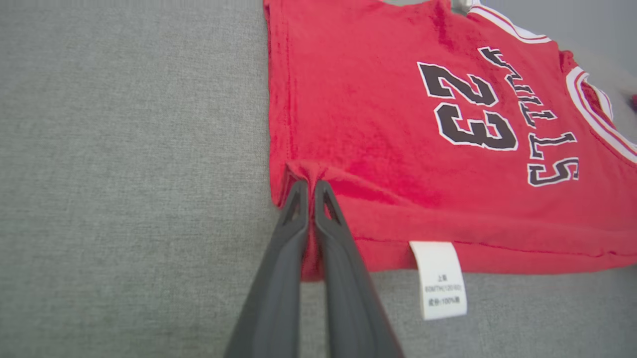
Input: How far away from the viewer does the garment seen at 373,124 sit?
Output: 195 millimetres
